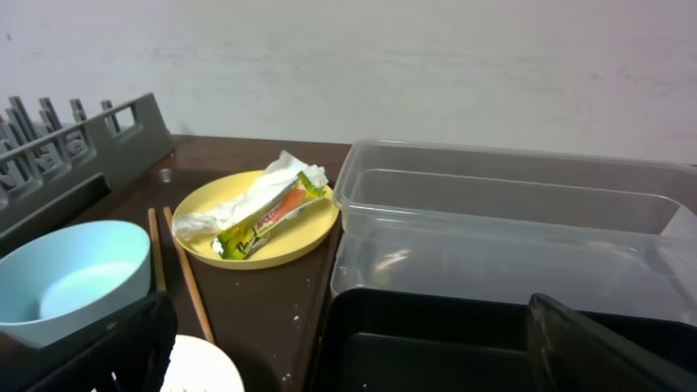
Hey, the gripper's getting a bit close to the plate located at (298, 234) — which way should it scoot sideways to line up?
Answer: left
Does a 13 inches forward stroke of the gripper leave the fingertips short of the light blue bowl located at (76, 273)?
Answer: no
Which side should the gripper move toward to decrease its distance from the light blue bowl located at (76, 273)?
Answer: left
